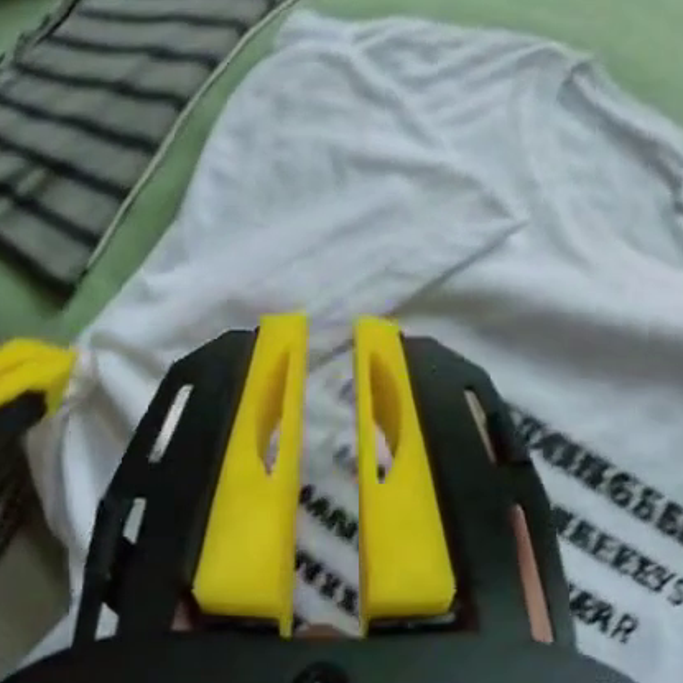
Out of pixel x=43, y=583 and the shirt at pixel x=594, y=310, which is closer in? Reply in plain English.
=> the shirt at pixel x=594, y=310
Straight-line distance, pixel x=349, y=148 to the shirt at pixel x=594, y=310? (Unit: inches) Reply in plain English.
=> Estimated: 6.0 inches.
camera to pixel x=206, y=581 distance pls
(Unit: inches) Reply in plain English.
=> Its depth is about 2.4 inches.
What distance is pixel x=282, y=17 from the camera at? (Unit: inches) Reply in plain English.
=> Roughly 11.7 inches from the viewpoint.
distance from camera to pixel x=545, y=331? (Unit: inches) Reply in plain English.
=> I'd say 7.9 inches.
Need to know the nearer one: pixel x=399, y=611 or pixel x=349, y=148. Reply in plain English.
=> Pixel x=399, y=611, it seems.
